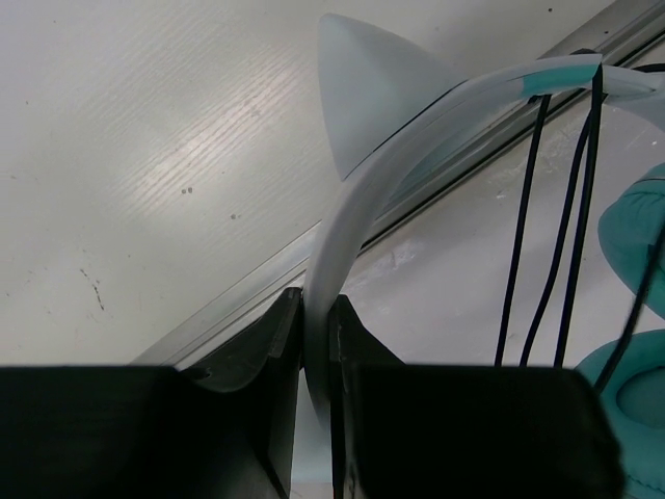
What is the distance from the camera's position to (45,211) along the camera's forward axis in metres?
0.320

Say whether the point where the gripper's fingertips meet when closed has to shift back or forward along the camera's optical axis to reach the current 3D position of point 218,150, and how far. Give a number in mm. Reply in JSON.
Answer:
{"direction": "forward", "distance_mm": 159}

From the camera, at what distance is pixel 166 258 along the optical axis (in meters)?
0.338

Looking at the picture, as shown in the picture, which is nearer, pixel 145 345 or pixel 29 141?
pixel 29 141

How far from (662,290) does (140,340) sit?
1.218 ft

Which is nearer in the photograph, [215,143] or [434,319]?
[215,143]

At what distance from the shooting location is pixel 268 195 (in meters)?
0.322

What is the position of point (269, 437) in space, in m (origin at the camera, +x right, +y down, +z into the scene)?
(-0.012, 0.034, 0.075)

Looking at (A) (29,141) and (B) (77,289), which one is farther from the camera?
(B) (77,289)

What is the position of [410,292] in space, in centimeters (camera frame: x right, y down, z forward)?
(6.7, 3.4, 35.0)

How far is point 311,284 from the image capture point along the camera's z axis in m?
0.136

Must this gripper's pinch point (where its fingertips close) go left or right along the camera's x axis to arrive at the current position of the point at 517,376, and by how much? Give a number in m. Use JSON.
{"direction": "right", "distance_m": 0.021}

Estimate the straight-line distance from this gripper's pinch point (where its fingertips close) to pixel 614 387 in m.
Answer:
0.135

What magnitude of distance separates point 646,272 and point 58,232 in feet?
1.259

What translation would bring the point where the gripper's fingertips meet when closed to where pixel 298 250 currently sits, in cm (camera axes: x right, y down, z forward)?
(-2.2, -1.9, 19.0)

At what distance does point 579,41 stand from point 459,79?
0.805 feet

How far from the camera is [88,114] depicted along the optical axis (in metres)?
0.296

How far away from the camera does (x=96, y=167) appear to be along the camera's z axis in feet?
1.017

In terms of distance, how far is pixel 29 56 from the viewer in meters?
0.282

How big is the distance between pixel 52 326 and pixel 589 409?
0.425m

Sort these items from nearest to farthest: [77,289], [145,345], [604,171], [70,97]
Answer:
[70,97], [604,171], [77,289], [145,345]

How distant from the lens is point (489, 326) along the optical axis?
0.365 metres

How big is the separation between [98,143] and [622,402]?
0.357 metres

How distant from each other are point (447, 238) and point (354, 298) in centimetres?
9.2

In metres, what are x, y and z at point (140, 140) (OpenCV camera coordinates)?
(-0.144, -0.084, 0.304)

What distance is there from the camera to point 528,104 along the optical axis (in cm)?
30.5

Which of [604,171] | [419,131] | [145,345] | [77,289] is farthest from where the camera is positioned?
[145,345]
